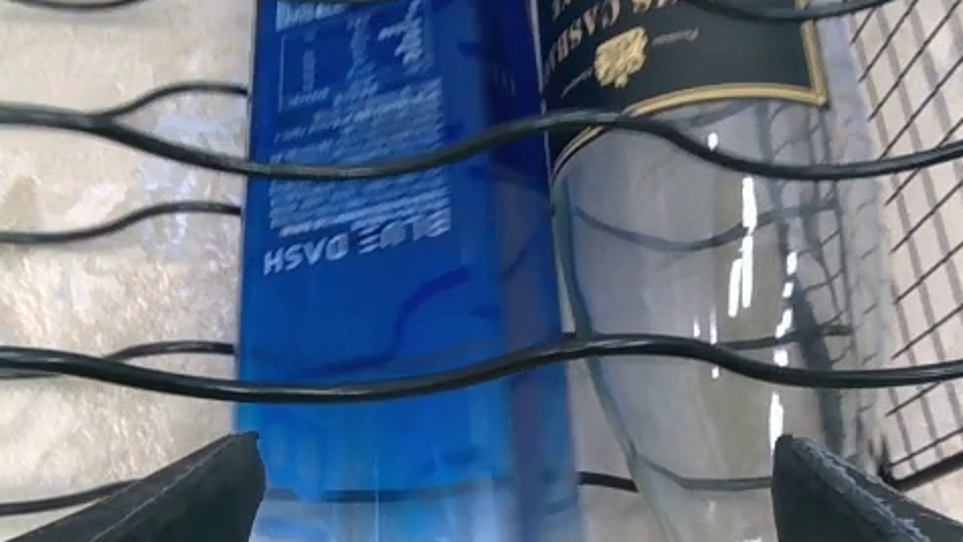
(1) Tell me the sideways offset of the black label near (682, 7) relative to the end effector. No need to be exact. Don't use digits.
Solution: Right: thirty-six millimetres.
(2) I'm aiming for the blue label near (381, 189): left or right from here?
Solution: Left.
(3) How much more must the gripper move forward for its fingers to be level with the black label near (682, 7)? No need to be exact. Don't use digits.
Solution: One hundred seven millimetres.
